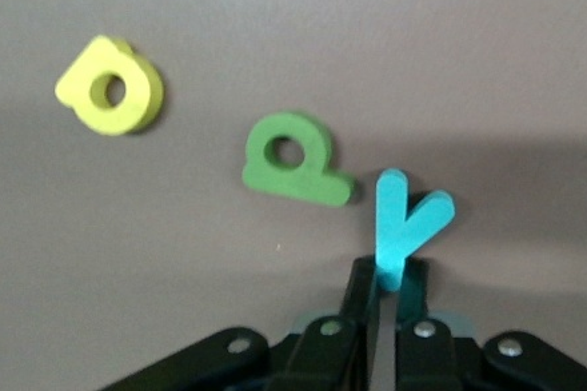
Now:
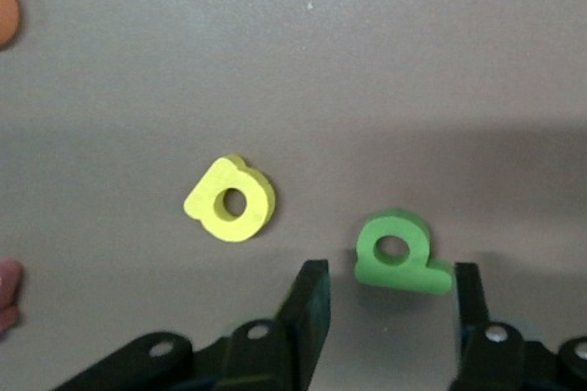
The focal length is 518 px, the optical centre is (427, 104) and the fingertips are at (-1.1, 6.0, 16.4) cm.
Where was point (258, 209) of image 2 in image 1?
[138, 100]
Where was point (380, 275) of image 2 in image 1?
[271, 180]
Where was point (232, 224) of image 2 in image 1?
[109, 115]
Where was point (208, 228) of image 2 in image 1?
[81, 117]
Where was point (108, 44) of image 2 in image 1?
out of view
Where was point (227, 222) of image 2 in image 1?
[103, 111]
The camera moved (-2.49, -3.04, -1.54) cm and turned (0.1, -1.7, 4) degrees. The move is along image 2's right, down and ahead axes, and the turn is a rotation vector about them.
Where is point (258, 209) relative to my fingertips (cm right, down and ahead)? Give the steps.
In image 1: (138, 100)
Lens distortion: small
Corrected for the turn = (138, 100) rotated by (-0.1, 1.7, -4) degrees = (158, 120)
Shift in x = 158 - 258 = -100 px
Pixels from centre = 158 - 427 = -269 px
Depth = (focal length × move right - pixels from centre × move ahead) / shift = (518 × (-2.49) - (-269) × (-1.54)) / (-100) = (-1289.82 - 414.26) / (-100) = -1704.08 / (-100) = 17.0 cm
Right of the camera = (x - centre x) × depth / focal length = (258 - 427) × 17.0 / 518 = -5.5 cm
Down from the camera = (y - centre y) × depth / focal length = (209 - 104) × 17.0 / 518 = 3.4 cm
From the fingertips = (right, down, depth) - fingertips = (-5.5, 3.4, 17.0) - (-1.1, 6.0, 16.4) = (-4.4, -2.6, 0.6) cm
Between the fingers? no
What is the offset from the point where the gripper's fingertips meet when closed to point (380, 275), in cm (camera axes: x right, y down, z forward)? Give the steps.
In image 1: (271, 180)
Lens distortion: small
Corrected for the turn = (271, 180) rotated by (-0.1, 1.7, -4) degrees = (293, 190)
Shift in x = 293 - 380 = -87 px
Pixels from centre = 293 - 427 = -134 px
Depth = (focal length × move right - pixels from centre × move ahead) / shift = (518 × (-2.49) - (-134) × (-1.54)) / (-87) = (-1289.82 - 206.36) / (-87) = -1496.18 / (-87) = 17.2 cm
Right of the camera = (x - centre x) × depth / focal length = (380 - 427) × 17.2 / 518 = -1.6 cm
Down from the camera = (y - centre y) × depth / focal length = (275 - 104) × 17.2 / 518 = 5.7 cm
From the fingertips = (right, down, depth) - fingertips = (-1.6, 5.7, 17.2) - (-1.1, 6.0, 16.4) = (-0.5, -0.3, 0.8) cm
Between the fingers? maybe
